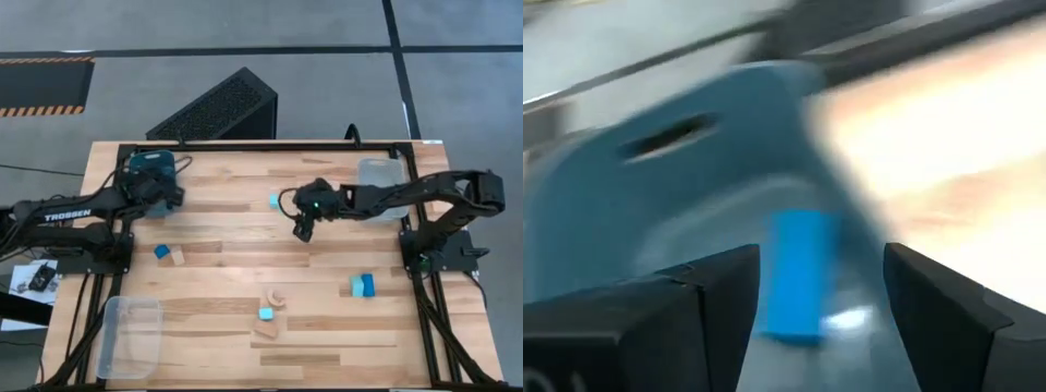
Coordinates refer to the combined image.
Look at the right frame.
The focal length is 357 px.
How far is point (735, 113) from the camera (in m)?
0.187
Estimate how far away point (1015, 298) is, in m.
0.183
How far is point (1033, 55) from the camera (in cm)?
25.2
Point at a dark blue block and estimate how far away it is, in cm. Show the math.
Location: (796, 271)
Endpoints: (772, 274), (824, 279)
Apparent size = sqrt((824 - 772)^2 + (279 - 274)^2) = 52 px
Physical size: about 2.7 cm
Distance = focal length * physical size / apparent size = 357 * 2.7 / 52 = 18.5 cm
